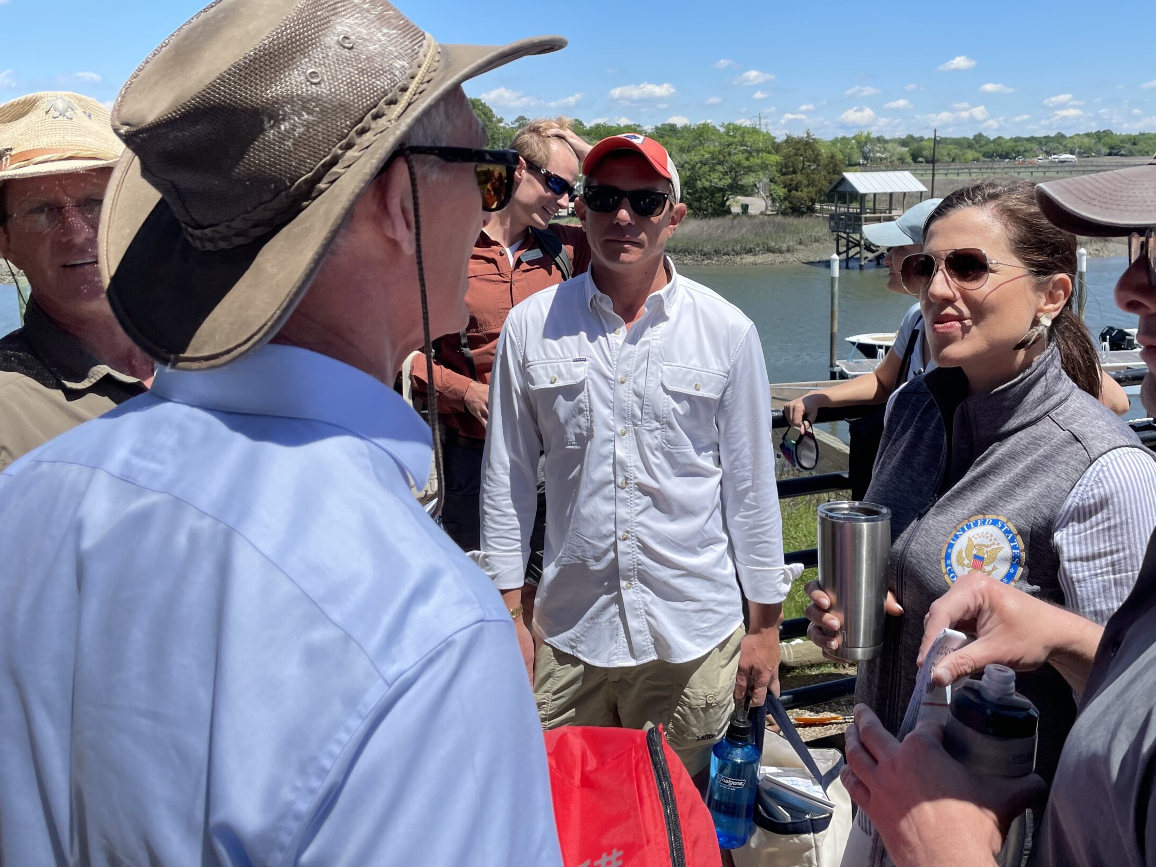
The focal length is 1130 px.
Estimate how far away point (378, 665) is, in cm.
68.4
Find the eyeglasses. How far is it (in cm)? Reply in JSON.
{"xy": [953, 268], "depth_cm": 138.4}
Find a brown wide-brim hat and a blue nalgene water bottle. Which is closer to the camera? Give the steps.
Brown wide-brim hat: pixel (260, 152), depth ~ 77.6 cm
Blue nalgene water bottle: pixel (735, 781), depth ~ 141.5 cm
Comparison: 77.6 < 141.5
Answer: brown wide-brim hat
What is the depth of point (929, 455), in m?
1.360
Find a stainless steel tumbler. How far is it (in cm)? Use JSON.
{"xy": [855, 571], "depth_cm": 126.4}
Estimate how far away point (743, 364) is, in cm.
173.2
